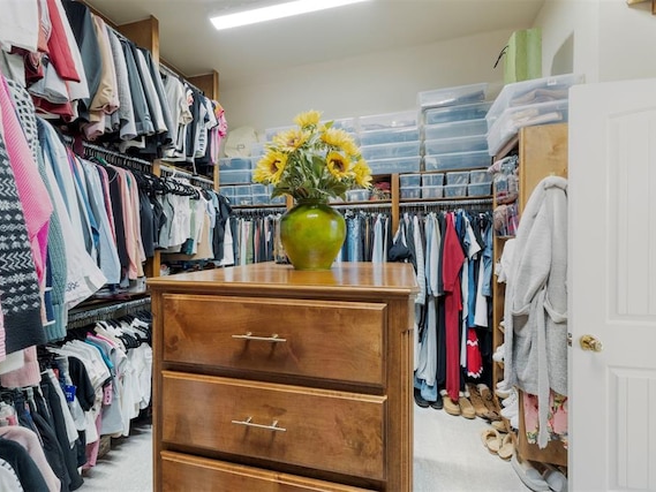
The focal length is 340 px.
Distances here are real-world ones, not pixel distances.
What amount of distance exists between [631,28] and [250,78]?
116 inches

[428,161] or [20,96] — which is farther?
[428,161]

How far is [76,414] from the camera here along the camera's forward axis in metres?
1.58

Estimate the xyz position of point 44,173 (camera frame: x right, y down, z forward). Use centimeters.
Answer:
(-106, -27, 124)

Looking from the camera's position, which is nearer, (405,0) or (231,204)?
(405,0)

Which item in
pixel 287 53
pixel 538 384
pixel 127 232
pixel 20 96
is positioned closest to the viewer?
pixel 20 96

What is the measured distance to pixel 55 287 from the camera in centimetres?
115

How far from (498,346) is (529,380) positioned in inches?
28.3

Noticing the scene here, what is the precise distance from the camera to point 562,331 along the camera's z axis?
1469 mm

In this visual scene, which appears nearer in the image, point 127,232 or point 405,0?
point 127,232

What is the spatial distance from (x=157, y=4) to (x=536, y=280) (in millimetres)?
2839

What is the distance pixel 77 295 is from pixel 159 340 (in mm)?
704

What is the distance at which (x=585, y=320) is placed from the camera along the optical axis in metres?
1.33

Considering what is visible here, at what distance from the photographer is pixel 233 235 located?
3028mm

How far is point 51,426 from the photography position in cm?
140

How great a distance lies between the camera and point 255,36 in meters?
2.69

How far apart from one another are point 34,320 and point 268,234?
226 cm

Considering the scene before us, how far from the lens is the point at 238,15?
2266mm

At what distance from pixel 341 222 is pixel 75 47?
158 centimetres

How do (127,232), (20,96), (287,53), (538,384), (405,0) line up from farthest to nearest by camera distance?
(287,53), (405,0), (127,232), (538,384), (20,96)

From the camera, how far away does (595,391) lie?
1327 mm

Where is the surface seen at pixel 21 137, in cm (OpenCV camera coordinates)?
(-84, -29, 90)

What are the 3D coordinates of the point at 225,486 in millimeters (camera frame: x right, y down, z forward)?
(-241, 566, 785)
